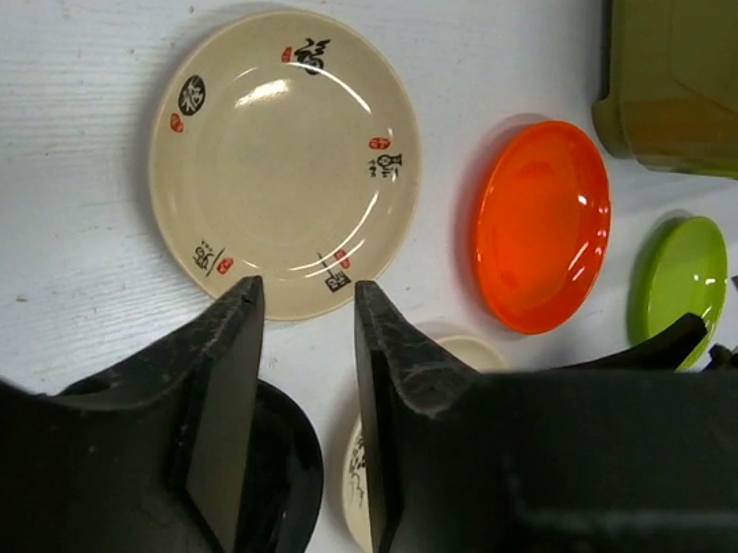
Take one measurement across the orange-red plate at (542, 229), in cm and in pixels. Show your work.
Physical size ≈ 14.8 cm
Edges: (524, 333), (559, 123)
Size in pixels = √((559 - 524)² + (333 - 123)²) = 213 px
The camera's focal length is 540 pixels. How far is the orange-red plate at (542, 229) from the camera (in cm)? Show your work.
Depth = focal length × physical size / size in pixels = 540 × 14.8 / 213 = 37.5 cm
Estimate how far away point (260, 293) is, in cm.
13.3
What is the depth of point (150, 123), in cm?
23.9
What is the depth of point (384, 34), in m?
0.301
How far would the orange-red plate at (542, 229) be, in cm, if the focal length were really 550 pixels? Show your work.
Depth = focal length × physical size / size in pixels = 550 × 14.8 / 213 = 38.2 cm
